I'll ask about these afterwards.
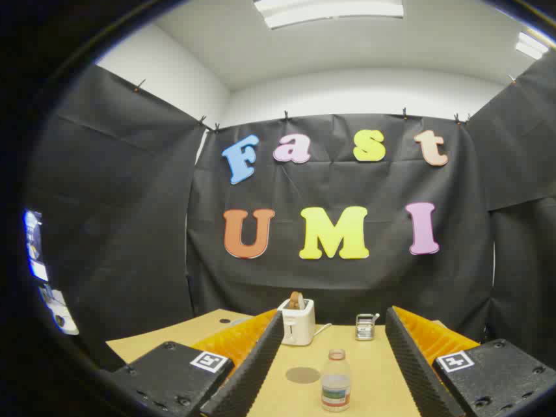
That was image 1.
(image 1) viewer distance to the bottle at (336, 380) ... 25.8 centimeters.
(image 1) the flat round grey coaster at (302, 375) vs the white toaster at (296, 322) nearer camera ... The flat round grey coaster.
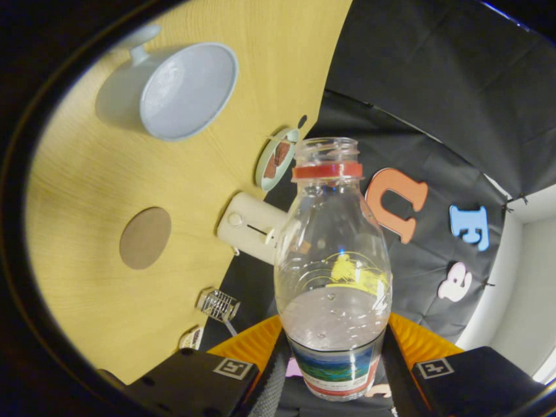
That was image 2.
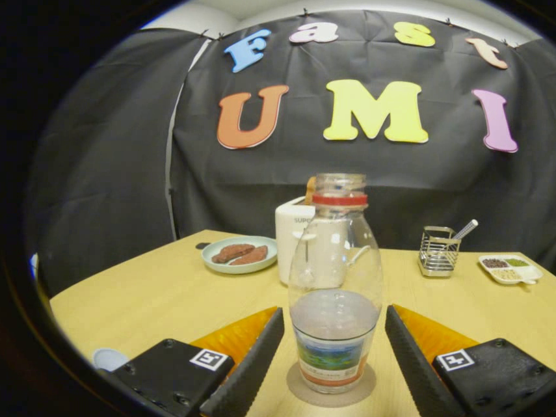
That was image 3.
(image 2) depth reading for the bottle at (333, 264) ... 8.3 centimeters.
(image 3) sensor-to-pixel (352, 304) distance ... 10.1 centimeters.
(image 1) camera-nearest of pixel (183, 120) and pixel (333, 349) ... Pixel (333, 349).
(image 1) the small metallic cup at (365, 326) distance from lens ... 62.4 centimeters.
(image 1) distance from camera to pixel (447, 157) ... 96.5 centimeters.
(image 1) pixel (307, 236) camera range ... 107.6 centimeters.
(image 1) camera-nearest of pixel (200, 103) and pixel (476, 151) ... Pixel (476, 151).
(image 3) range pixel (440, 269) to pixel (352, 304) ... 34.6 centimeters.
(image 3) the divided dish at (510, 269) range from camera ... 23.6 centimeters.
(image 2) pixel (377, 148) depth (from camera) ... 86.5 centimeters.
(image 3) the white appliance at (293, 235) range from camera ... 34.7 centimeters.
